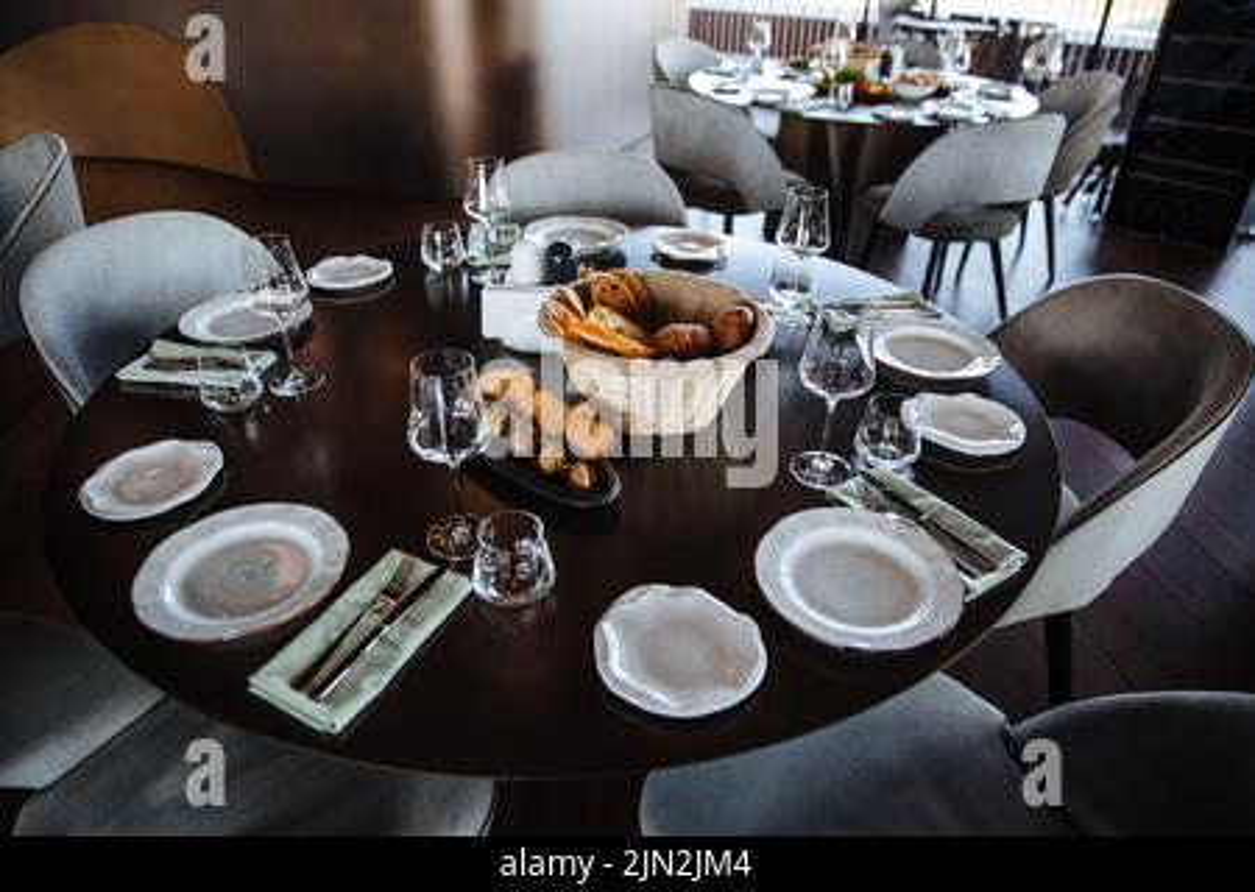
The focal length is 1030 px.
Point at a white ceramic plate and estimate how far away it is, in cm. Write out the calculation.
Position in the image: (241, 572)
Edge pixels: (135, 606), (347, 536)
Apparent span = √((347 - 135)² + (606 - 536)²) = 223 px
True span ≈ 23.2 cm
Depth = focal length · true span / apparent span = 1030 · 23.2 / 223 = 107.2 cm
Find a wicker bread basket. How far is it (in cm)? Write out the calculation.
Position in the image: (667, 377)
Edge pixels: (595, 400), (762, 310)
Apparent span = √((762 - 595)² + (400 - 310)²) = 190 px
True span ≈ 22.3 cm
Depth = focal length · true span / apparent span = 1030 · 22.3 / 190 = 120.9 cm
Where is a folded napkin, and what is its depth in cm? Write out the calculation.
Position in the image: (372, 662)
Edge pixels: (277, 706), (461, 575)
Apparent span = √((461 - 277)² + (706 - 575)²) = 226 px
True span ≈ 21.5 cm
Depth = focal length · true span / apparent span = 1030 · 21.5 / 226 = 98.0 cm
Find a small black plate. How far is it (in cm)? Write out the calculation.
Position in the image: (556, 489)
Edge pixels: (478, 461), (617, 494)
Apparent span = √((617 - 478)² + (494 - 461)²) = 143 px
True span ≈ 16.9 cm
Depth = focal length · true span / apparent span = 1030 · 16.9 / 143 = 121.7 cm
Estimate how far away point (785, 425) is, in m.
1.348
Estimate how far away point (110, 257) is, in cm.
169.2
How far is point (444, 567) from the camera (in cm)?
109.0
